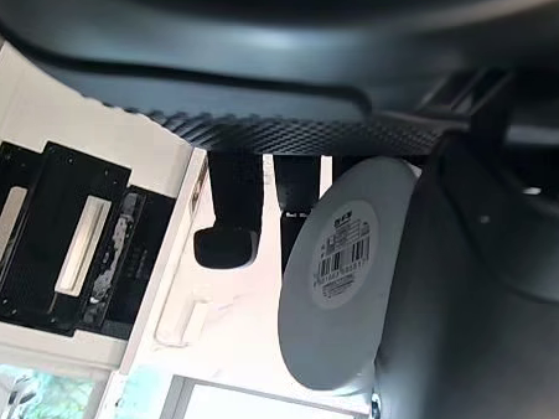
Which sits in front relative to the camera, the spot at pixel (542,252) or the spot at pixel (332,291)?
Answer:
The spot at pixel (542,252)
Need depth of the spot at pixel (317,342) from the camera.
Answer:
0.088 metres
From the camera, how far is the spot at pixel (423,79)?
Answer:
0.051 metres
